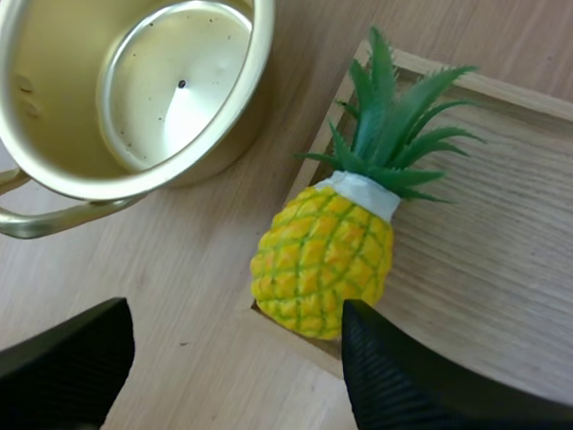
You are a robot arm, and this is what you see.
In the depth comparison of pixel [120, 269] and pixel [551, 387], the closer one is pixel [551, 387].
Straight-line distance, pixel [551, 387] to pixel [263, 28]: 0.206 meters.
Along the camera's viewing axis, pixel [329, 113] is 0.199 meters out.
